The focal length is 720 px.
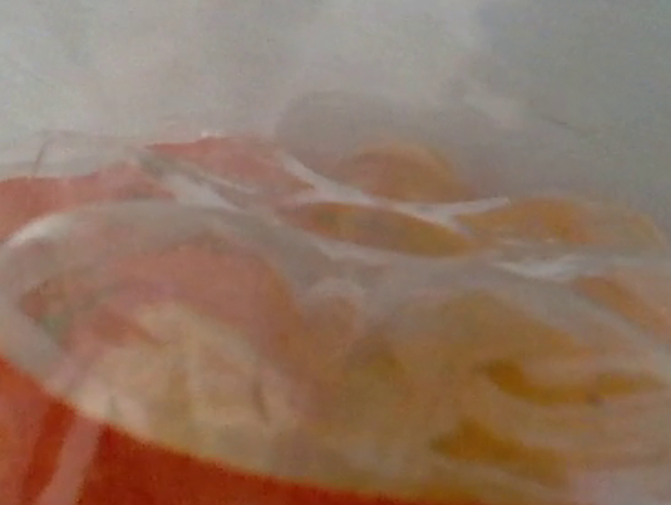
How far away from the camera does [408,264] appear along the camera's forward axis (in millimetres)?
90

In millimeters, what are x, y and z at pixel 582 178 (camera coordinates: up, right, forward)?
(8, 27, 81)

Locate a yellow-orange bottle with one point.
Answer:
(348, 381)

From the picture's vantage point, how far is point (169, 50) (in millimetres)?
92

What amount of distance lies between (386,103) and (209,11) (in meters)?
0.03

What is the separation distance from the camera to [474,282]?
8.8 centimetres

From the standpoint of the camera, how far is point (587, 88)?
0.08 m

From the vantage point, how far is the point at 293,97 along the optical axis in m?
0.09

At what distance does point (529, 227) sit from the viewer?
3.33 inches

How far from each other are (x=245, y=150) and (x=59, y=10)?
0.03 m

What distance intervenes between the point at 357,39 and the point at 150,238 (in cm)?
3.9

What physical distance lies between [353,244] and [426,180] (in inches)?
0.49

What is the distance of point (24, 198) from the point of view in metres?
0.10

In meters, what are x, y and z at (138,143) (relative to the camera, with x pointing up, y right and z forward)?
(0.015, -0.027, 0.096)

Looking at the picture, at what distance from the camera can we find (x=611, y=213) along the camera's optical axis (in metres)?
0.08
